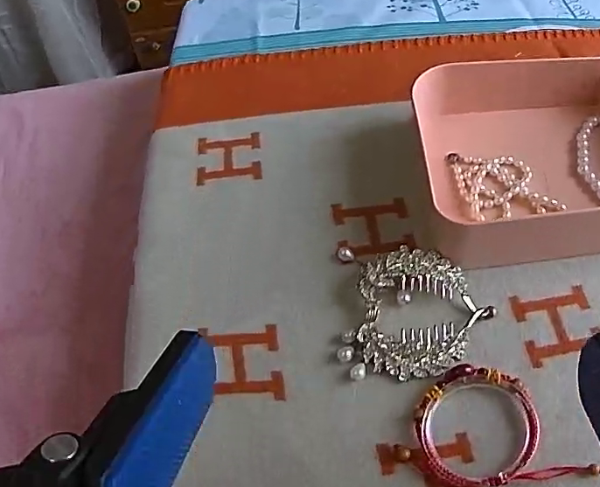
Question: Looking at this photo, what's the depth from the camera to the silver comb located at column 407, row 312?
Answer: It's about 28.9cm away.

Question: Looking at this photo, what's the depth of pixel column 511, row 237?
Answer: It's about 26.9cm away.

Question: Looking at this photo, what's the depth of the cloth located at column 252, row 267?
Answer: It's about 32.0cm away.

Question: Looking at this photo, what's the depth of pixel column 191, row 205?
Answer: It's about 35.3cm away.

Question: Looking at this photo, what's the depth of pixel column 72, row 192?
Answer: It's about 55.0cm away.

